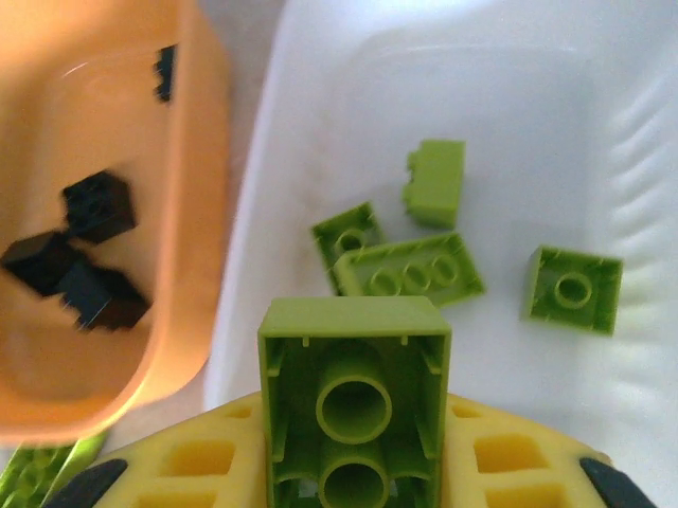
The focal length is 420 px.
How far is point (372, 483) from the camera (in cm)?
7.8
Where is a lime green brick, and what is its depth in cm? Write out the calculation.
Pixel: (354, 367)
Endpoints: (264, 402), (444, 402)
Size in the image = 444 − 264 = 180 px
Real size ≈ 3.1 cm
Depth = focal length × real size / size in the image = 420 × 3.1 / 180 = 7.2 cm
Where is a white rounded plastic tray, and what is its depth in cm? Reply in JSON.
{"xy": [556, 90], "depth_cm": 20.6}
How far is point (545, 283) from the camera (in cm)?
17.1
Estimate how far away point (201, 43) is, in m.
0.20
